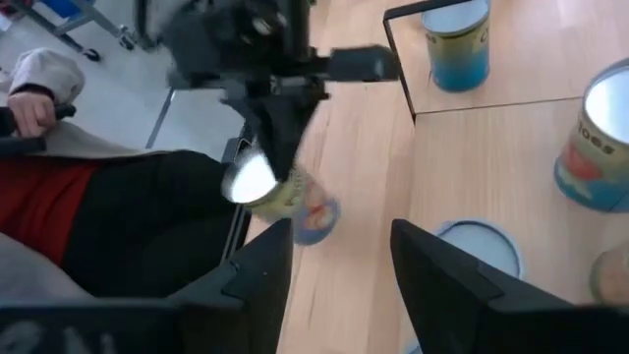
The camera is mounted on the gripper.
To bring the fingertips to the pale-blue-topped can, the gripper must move 10.9 centimeters to the right, 7.4 centimeters down and 10.6 centimeters forward.
